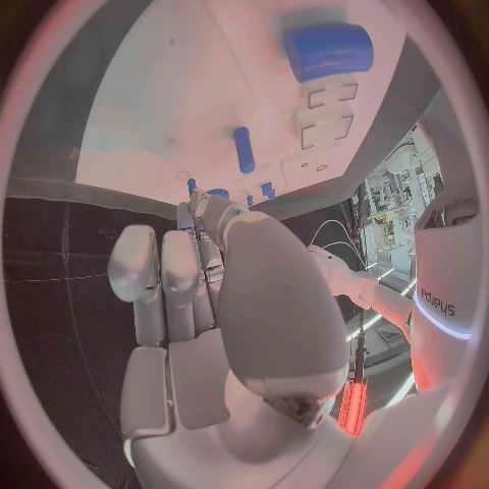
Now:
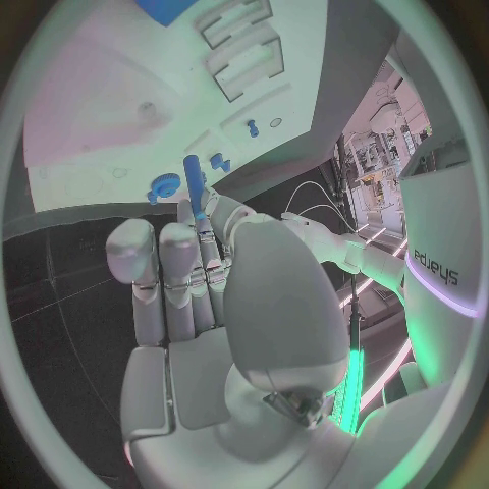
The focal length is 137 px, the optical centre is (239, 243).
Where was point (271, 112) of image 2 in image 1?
[321, 159]
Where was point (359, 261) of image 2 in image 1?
[370, 297]
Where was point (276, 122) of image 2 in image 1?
[322, 167]
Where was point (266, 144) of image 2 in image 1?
[307, 181]
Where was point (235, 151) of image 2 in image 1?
[283, 183]
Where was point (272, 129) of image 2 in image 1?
[316, 172]
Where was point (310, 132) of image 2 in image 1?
[341, 177]
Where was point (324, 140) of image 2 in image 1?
[351, 183]
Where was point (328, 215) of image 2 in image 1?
[347, 252]
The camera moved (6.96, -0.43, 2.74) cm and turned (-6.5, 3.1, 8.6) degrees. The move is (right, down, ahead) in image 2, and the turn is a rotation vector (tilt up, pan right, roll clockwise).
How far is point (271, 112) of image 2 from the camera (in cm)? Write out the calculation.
In image 1: (321, 159)
Lens distortion: too large to triangulate
Estimated depth ≈ 17.6 cm
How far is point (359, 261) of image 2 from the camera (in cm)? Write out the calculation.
In image 1: (370, 297)
Lens distortion: too large to triangulate
Estimated depth ≈ 39.0 cm
